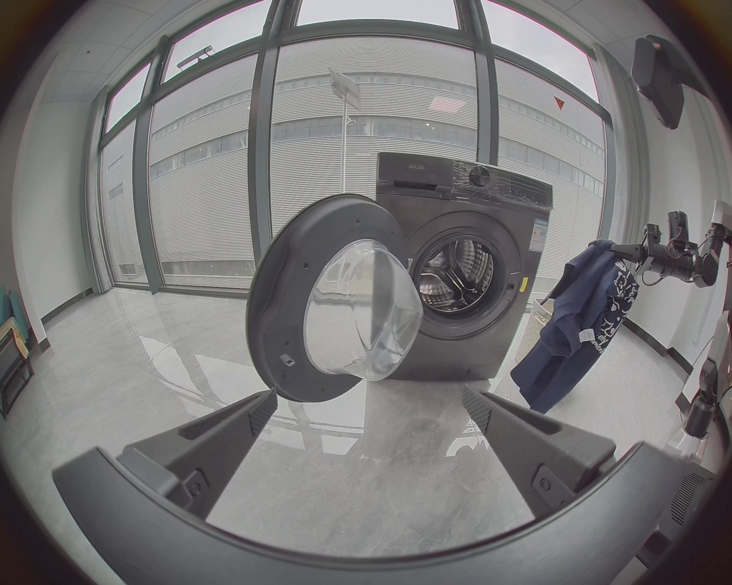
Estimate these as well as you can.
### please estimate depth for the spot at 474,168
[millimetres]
Seen from the camera, the spot at 474,168 lies at a depth of 454 mm.

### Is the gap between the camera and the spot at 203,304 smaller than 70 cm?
no

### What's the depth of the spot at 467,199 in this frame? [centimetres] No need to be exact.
The depth of the spot at 467,199 is 50 cm.

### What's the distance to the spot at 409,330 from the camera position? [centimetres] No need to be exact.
In camera coordinates, the spot at 409,330 has a depth of 46 cm.

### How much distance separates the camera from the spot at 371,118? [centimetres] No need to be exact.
In camera coordinates, the spot at 371,118 has a depth of 100 cm.

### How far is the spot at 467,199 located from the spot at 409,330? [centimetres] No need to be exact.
In the real scene, the spot at 467,199 and the spot at 409,330 are separated by 40 cm, point to point.

